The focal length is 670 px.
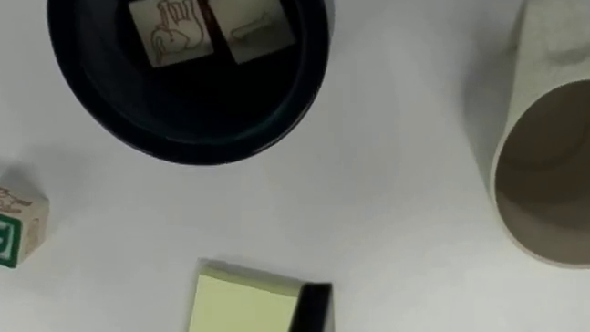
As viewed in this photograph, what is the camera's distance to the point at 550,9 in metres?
0.289

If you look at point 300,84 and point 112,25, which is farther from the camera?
point 112,25

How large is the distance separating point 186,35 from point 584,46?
0.169 meters

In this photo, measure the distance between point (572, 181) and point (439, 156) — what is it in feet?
0.237

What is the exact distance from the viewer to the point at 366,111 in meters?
0.359

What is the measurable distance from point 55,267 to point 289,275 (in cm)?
13.8

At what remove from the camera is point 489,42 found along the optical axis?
1.109ft

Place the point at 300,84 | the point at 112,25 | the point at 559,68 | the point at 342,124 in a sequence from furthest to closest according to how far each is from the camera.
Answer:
1. the point at 342,124
2. the point at 112,25
3. the point at 300,84
4. the point at 559,68

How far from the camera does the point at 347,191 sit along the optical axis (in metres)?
0.375

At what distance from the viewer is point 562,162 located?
34.3cm

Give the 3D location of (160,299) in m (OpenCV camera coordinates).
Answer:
(-0.080, 0.081, 0.415)

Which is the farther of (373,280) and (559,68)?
(373,280)

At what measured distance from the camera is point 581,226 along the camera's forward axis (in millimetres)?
289

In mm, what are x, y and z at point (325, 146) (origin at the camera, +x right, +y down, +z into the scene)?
(17, -10, 368)

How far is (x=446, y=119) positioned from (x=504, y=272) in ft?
0.330

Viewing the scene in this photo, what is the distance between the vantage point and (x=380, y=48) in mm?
347

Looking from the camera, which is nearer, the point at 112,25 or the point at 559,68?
the point at 559,68

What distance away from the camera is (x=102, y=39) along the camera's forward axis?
0.948 ft

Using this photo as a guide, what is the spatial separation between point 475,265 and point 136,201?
0.198 metres

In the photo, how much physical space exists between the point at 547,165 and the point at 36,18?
0.275 meters

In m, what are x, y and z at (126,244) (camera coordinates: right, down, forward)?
(-0.097, 0.047, 0.406)

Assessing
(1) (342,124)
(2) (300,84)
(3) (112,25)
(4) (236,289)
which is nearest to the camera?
(2) (300,84)

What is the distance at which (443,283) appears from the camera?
0.388 metres
